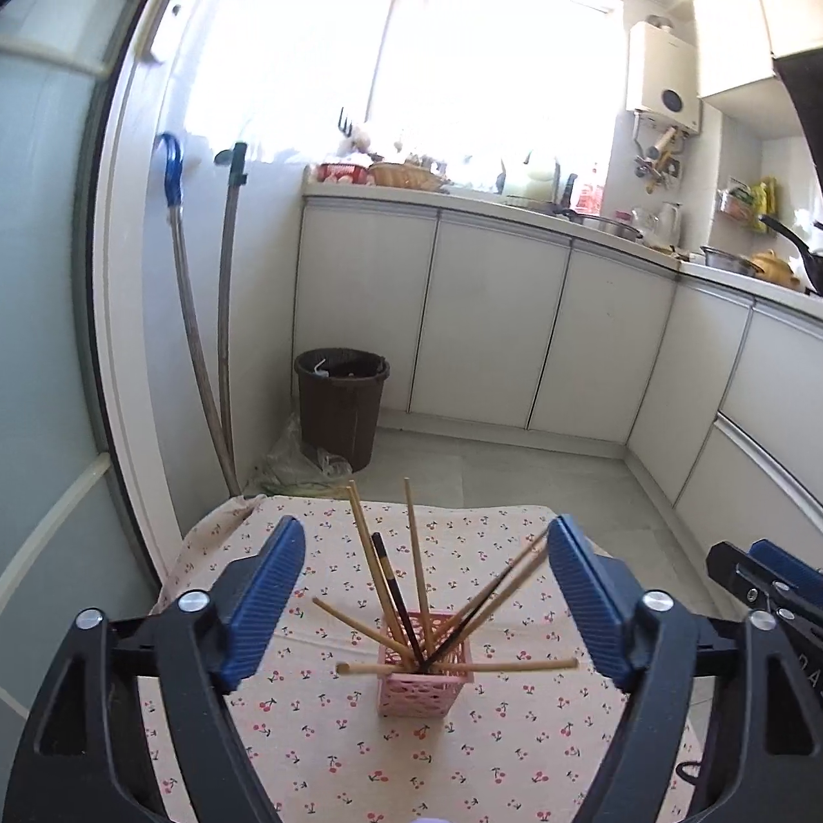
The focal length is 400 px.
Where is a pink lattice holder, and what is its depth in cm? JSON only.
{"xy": [423, 697], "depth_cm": 28.9}
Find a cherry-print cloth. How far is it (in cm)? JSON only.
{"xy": [512, 757], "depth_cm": 27.6}
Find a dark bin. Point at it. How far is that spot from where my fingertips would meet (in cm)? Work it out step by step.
Where the fingertips would meet: at (428, 524), depth: about 13.1 cm
Dark bin: at (337, 403), depth: about 98.8 cm
Ahead = object depth - fingertip depth = 98.8 - 13.1 = 85.7 cm
Right of the fingertips: about -23.2 cm
Down from the fingertips: about -8.0 cm
Straight-line distance = sqrt(ahead^2 + right^2 + down^2) = sqrt(85.7^2 + (-23.2)^2 + (-8.0)^2) = 89.1 cm
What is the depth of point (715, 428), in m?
0.876
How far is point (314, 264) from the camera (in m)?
1.102
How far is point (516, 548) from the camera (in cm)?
55.5
